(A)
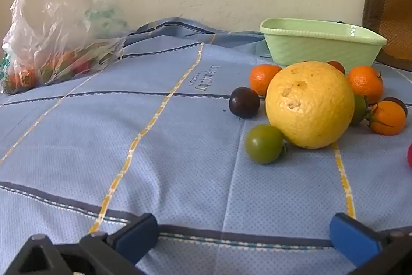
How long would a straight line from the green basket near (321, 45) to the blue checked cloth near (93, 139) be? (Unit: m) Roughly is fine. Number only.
0.28
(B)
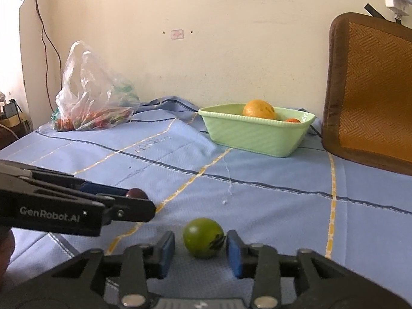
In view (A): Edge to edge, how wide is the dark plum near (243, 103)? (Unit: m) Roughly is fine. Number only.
0.03
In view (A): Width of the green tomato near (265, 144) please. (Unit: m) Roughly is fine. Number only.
0.03
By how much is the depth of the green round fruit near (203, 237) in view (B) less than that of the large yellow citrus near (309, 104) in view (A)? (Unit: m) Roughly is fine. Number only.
0.05
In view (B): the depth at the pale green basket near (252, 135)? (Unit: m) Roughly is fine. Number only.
0.31
